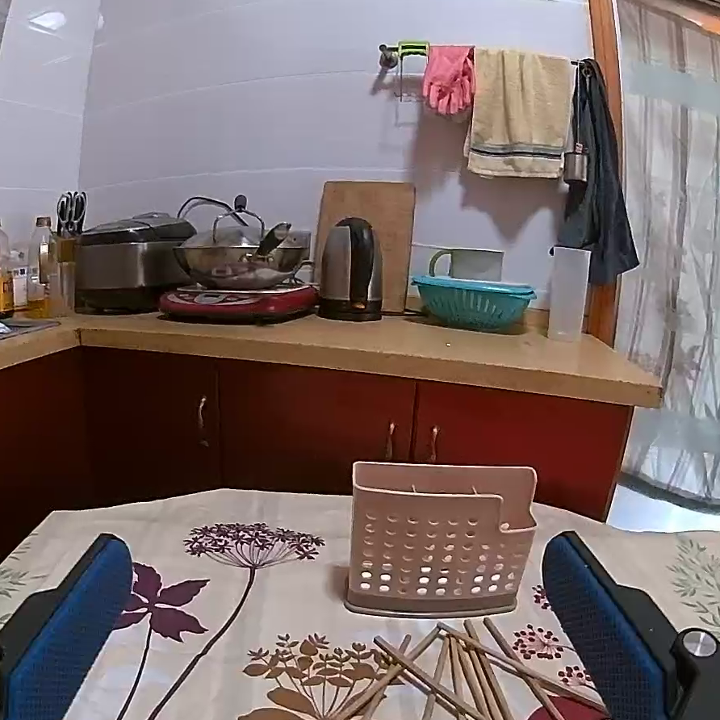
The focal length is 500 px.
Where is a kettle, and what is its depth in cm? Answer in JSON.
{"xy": [352, 267], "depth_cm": 105.5}
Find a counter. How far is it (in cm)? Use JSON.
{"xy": [340, 348], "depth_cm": 81.2}
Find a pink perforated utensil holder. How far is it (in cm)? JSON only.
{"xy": [441, 550], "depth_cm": 44.5}
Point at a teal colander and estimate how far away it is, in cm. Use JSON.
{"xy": [473, 299], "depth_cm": 102.0}
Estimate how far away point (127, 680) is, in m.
0.353
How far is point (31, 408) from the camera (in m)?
0.849
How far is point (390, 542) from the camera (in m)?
0.448
